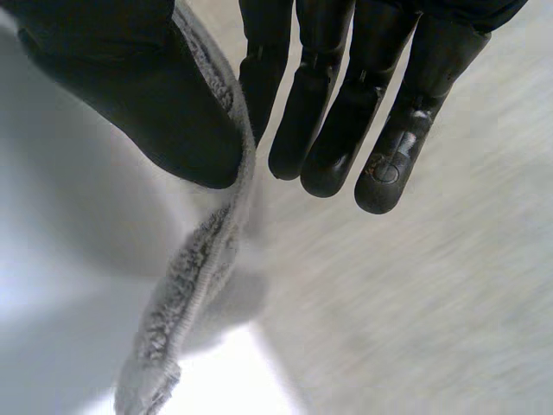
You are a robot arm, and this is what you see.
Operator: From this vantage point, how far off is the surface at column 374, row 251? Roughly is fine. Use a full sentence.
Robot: From the lens, the surface at column 374, row 251 is about 23 inches away.
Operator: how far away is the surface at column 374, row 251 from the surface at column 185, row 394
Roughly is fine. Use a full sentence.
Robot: The vector from the surface at column 185, row 394 to the surface at column 374, row 251 has a length of 15 inches.
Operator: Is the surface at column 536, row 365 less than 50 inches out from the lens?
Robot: Yep.
